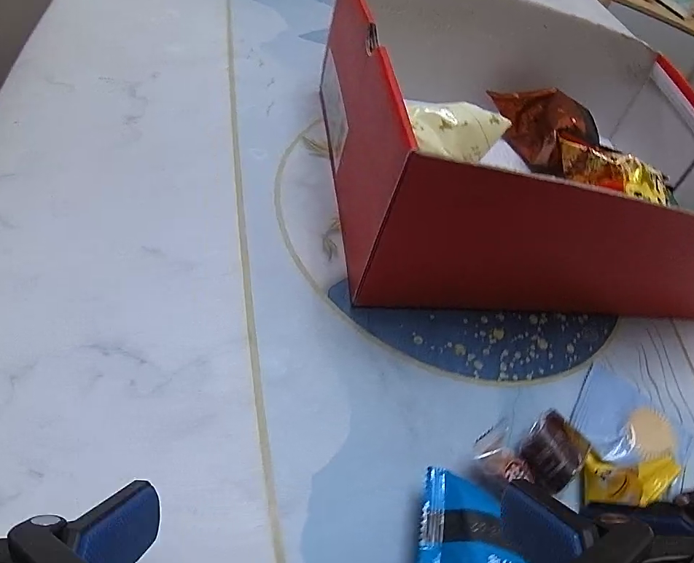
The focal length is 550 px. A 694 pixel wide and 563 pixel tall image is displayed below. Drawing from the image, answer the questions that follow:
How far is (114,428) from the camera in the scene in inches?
8.77

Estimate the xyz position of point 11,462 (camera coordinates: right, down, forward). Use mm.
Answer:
(-151, 76, 201)

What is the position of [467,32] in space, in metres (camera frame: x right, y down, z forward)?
(0.090, -0.190, 0.376)

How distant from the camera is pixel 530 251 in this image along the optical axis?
0.258 m

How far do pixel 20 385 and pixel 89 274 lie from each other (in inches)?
2.81

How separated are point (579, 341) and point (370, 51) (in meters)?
0.206

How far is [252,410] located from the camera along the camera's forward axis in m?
0.243

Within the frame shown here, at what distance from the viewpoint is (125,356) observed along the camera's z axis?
24.5cm

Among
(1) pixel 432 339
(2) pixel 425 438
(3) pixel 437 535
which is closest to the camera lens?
(3) pixel 437 535

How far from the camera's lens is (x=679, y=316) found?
1.115ft

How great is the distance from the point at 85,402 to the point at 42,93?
0.265 metres

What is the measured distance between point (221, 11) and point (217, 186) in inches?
9.95

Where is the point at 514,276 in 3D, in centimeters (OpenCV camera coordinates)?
(8.7, -0.4, 27.7)

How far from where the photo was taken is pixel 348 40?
316 mm

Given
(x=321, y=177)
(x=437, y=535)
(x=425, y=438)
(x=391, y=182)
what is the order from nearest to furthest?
(x=437, y=535), (x=391, y=182), (x=425, y=438), (x=321, y=177)

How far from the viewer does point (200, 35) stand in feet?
1.421

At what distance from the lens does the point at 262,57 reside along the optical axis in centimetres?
42.5

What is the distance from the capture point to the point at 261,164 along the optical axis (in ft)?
1.124

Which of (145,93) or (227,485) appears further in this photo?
(145,93)

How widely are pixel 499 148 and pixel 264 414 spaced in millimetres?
281

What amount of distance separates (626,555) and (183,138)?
13.55 inches

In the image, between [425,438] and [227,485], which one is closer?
[227,485]

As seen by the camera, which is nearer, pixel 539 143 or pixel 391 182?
pixel 391 182
